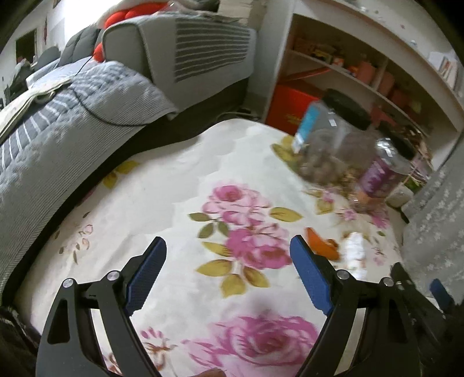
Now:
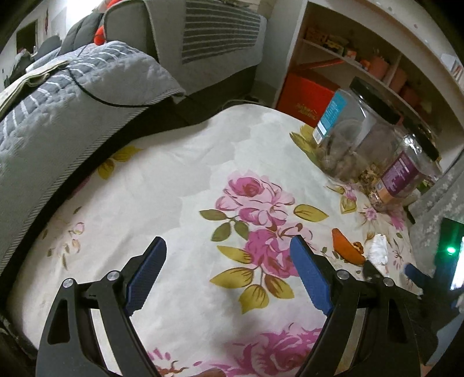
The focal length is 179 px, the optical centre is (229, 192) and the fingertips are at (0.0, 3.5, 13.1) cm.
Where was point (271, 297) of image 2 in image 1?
[249, 285]
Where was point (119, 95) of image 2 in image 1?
[119, 115]
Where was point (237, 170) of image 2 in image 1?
[221, 179]
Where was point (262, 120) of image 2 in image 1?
[246, 133]
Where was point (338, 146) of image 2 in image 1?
[315, 154]
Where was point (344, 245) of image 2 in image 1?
[318, 242]
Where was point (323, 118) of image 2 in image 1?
[300, 129]
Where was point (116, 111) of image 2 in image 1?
[118, 130]
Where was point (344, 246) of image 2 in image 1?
[318, 243]
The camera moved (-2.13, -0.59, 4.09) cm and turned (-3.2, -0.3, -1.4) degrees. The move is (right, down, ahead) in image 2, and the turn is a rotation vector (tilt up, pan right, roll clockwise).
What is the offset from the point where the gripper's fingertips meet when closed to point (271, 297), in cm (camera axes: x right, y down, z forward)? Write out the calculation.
Same point in image 1: (249, 285)
Lens distortion: too large to triangulate
Estimated depth ≈ 15.4 cm
Right of the camera ≈ 4.3 cm
Down from the camera ≈ 10.6 cm
From the fingertips = (right, down, depth) - fingertips = (4.3, 10.6, 15.4) - (0.0, 3.5, 13.1) = (4.3, 7.1, 2.3) cm
Between the fingers? no
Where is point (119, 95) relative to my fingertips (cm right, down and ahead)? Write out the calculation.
Same point in image 1: (119, 115)
Lens distortion: too large to triangulate
Estimated depth ≈ 20.2 cm
Right of the camera ≈ -16.6 cm
Down from the camera ≈ -14.6 cm
From the fingertips = (right, down, depth) - fingertips = (-16.6, -14.6, 20.2) - (0.0, 3.5, 13.1) = (-16.6, -18.1, 7.1) cm
Between the fingers? no
